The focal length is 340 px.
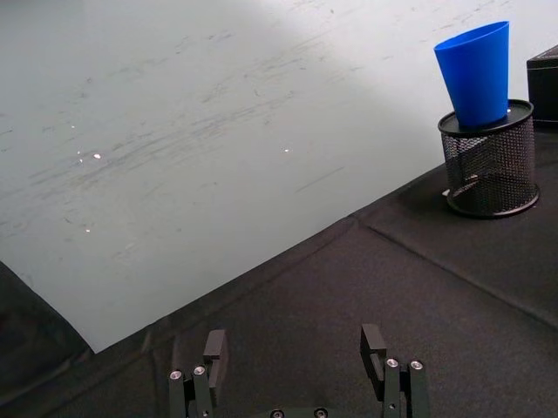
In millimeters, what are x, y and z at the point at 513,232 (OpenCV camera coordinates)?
(224, 27, 327)

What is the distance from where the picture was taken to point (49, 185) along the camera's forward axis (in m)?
0.59

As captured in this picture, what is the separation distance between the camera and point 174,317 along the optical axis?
416mm

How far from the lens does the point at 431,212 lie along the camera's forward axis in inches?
15.97

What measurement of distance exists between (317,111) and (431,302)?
0.49 metres

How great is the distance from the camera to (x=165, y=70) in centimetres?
59.2

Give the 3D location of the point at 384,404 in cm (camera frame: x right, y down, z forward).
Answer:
(4.1, 7.8, 13.3)

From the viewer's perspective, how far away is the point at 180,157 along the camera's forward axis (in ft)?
2.12

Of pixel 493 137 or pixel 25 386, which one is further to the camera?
pixel 25 386

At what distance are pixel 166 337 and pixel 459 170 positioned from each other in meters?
0.37

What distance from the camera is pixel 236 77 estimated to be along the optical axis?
0.63m

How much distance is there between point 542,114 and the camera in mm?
482

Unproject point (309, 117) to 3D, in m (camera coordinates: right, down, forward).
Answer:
(0.060, -0.176, 0.696)

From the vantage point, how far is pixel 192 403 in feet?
0.47

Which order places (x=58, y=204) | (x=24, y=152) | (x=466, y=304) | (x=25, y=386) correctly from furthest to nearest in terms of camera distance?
(x=58, y=204) > (x=24, y=152) > (x=25, y=386) > (x=466, y=304)

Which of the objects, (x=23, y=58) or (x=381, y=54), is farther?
(x=381, y=54)

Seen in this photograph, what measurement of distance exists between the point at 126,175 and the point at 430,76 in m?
0.66

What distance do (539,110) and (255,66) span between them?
45.8 centimetres

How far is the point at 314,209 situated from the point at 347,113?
8.55 inches

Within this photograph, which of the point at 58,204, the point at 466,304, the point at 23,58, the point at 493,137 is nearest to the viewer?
the point at 466,304

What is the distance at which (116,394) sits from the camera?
338mm

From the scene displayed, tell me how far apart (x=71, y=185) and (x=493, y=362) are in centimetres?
65.0

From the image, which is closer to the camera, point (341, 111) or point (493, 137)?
point (493, 137)
